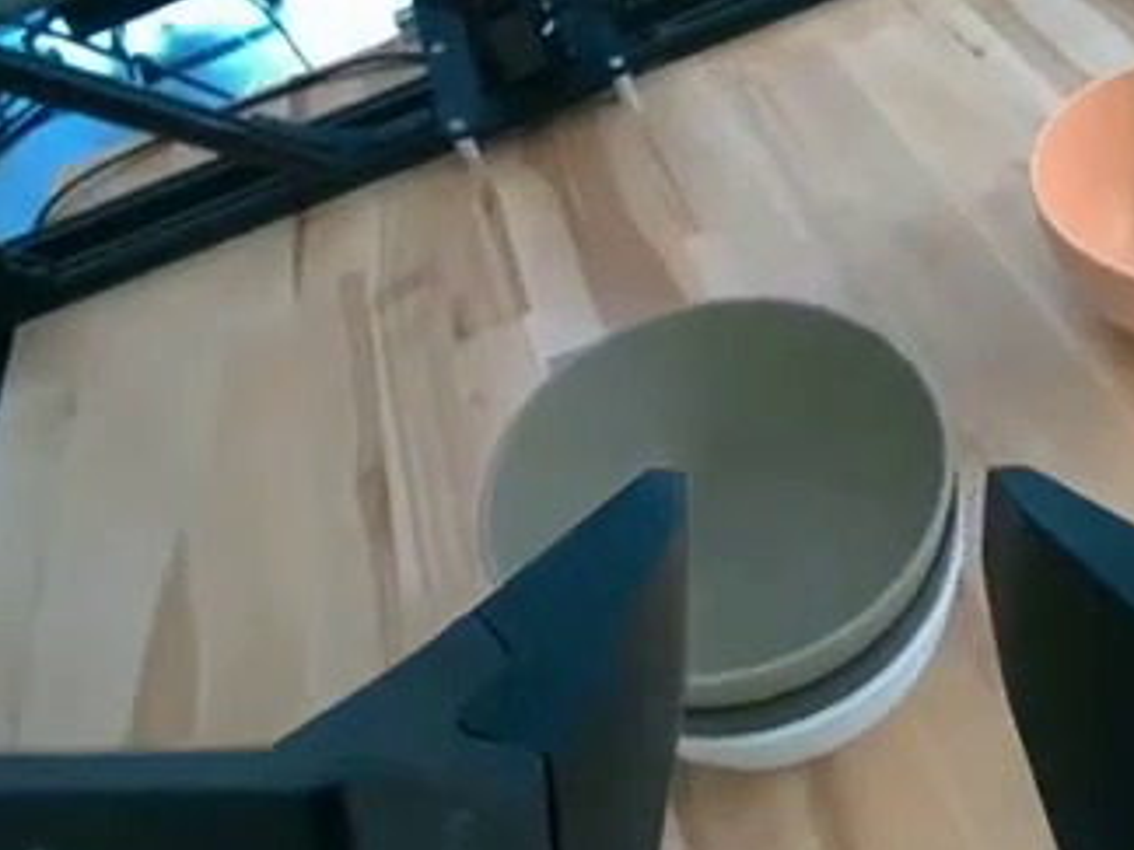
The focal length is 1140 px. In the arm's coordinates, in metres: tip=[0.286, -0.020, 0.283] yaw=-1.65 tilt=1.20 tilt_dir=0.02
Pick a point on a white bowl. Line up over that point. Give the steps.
White bowl: pixel (803, 739)
Going straight down, the gripper lands: below the image
Gap right in the image: about -0.050 m
Gap up in the image: about 0.096 m
Image right, in the arm's axes = (cos(yaw), sin(yaw)) = (cos(-1.65), sin(-1.65)) = (-0.079, -0.997)
Image up, in the arm's axes = (-sin(yaw), cos(yaw)) = (0.997, -0.079)
Move = gap right * image right + gap up * image up = -0.050 * (-0.079, -0.997) + 0.096 * (0.997, -0.079) = (0.100, 0.042) m
Target = tip + move = (0.286, -0.020) + (0.100, 0.042) = (0.386, 0.022) m
Length of the move = sqrt(0.100^2 + 0.042^2) = 0.108 m
Lined up already (within 0.02 m)? 0.108 >= 0.02, so no
